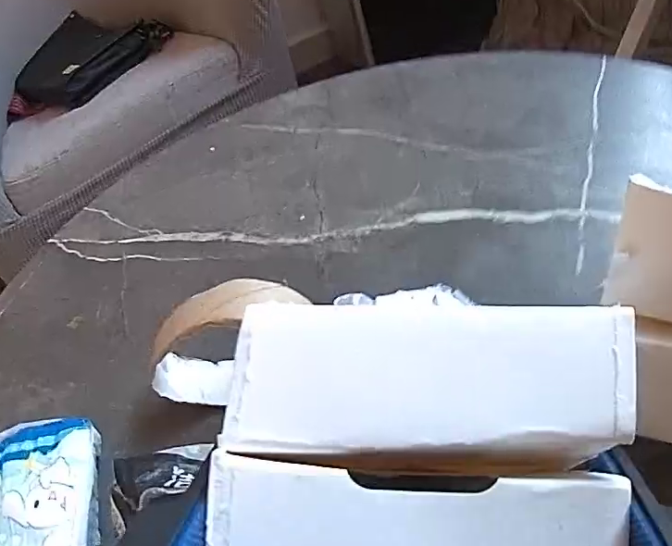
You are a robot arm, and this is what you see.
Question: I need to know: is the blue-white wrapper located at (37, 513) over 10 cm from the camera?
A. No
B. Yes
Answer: B

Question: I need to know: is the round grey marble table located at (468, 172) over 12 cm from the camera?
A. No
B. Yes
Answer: B

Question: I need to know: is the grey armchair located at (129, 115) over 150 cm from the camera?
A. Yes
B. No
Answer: B

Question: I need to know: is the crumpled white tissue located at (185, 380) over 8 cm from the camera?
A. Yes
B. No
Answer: A

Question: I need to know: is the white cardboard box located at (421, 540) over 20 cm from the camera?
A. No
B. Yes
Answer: A

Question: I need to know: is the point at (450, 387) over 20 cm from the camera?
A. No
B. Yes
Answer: A

